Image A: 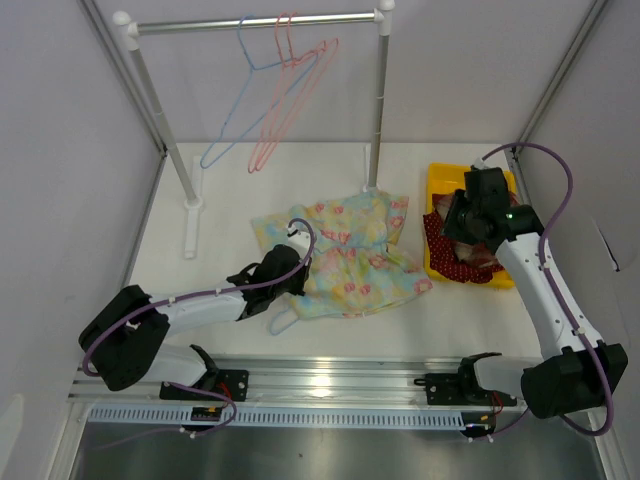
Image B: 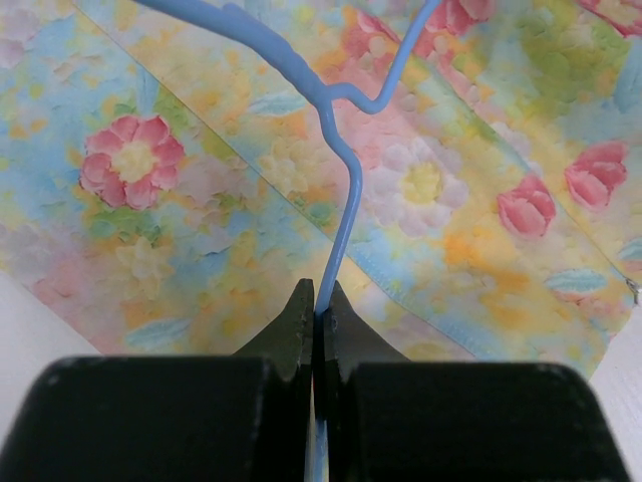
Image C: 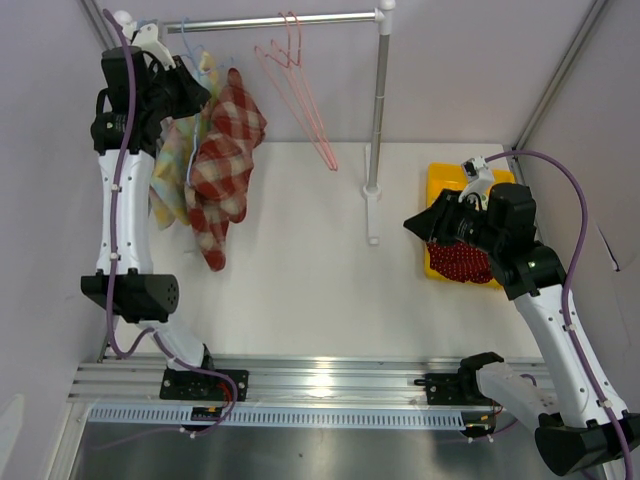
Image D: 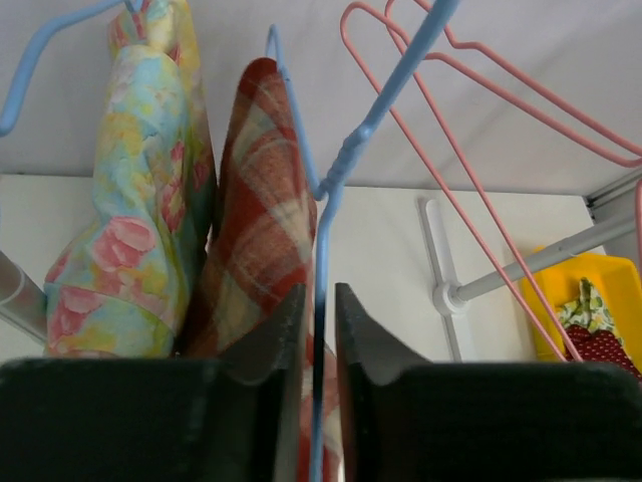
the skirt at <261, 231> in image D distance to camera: 190 millimetres
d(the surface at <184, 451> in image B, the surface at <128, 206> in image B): 167 millimetres
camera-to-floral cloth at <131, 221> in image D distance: 215 millimetres
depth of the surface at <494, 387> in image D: 33 millimetres
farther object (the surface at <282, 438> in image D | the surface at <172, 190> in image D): The surface at <172, 190> in image D
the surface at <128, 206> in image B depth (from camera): 175 millimetres
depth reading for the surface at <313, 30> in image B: 183 millimetres
